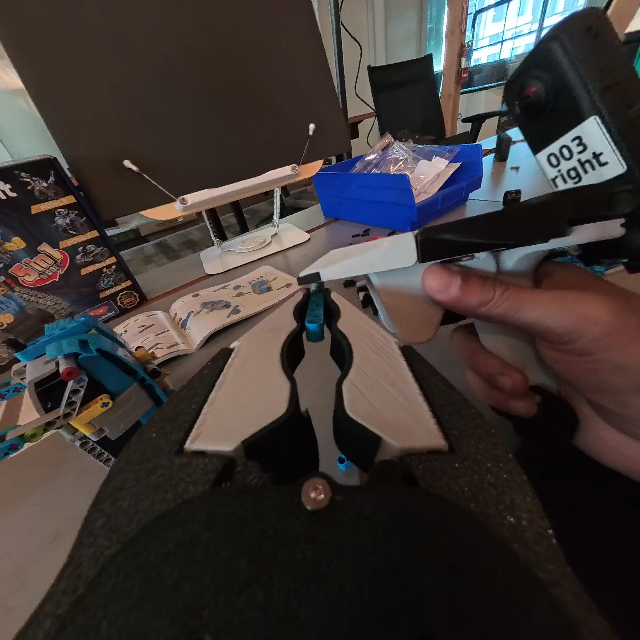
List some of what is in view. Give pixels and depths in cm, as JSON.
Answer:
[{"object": "blue brick-built model", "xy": [86, 377], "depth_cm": 16.5}, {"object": "dark printed cardboard kit box", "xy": [65, 242], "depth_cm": 36.8}]

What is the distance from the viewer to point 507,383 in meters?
0.139

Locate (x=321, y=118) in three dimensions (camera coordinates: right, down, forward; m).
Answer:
(0.003, -0.361, 0.480)

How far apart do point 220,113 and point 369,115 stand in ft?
6.690

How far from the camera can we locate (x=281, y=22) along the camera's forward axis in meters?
0.433

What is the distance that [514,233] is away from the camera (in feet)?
0.364

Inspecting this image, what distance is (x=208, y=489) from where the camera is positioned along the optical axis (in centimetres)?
5.6

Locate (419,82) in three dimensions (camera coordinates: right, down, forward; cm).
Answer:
(53.1, -126.9, 143.2)

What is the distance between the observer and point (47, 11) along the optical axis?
1.137ft

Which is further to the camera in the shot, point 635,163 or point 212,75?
point 212,75

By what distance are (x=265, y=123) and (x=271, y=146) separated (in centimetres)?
3.5

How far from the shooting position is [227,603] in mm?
39

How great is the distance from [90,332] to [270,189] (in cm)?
38.4

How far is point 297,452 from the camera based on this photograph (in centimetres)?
20.7

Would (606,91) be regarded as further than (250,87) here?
No

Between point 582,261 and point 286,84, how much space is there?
1.679ft

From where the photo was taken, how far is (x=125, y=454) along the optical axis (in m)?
0.062

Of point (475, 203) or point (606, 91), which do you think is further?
point (475, 203)
